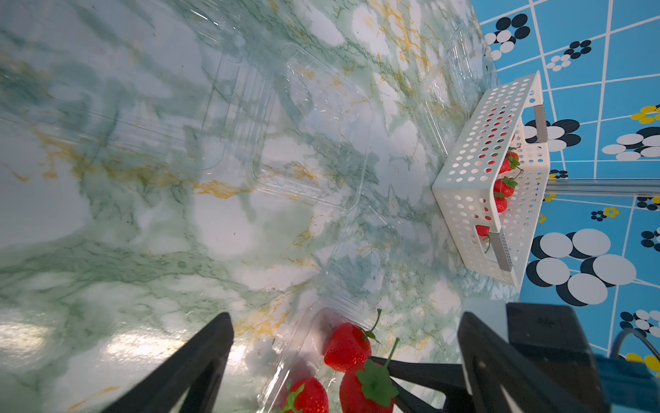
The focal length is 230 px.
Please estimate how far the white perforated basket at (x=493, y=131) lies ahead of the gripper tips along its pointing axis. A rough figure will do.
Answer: Looking down the gripper's axis, the fingertips are behind the white perforated basket by 29 centimeters.
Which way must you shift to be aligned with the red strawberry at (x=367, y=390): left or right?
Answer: Relative to the end effector, the red strawberry at (x=367, y=390) falls on the right.
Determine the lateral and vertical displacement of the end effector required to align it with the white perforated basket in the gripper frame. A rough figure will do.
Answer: Getting the TCP in line with the white perforated basket takes 23 centimeters right and 1 centimeter up.
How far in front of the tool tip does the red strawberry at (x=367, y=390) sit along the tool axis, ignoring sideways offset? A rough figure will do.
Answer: The gripper's remaining advance to be level with the red strawberry at (x=367, y=390) is 2 centimeters.
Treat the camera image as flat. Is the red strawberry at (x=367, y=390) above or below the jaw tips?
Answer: In the camera image, the red strawberry at (x=367, y=390) is below the jaw tips.
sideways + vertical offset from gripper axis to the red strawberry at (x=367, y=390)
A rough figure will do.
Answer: In the gripper frame, pointing the fingers straight at the red strawberry at (x=367, y=390) calls for a shift of 2 centimeters right and 10 centimeters down.
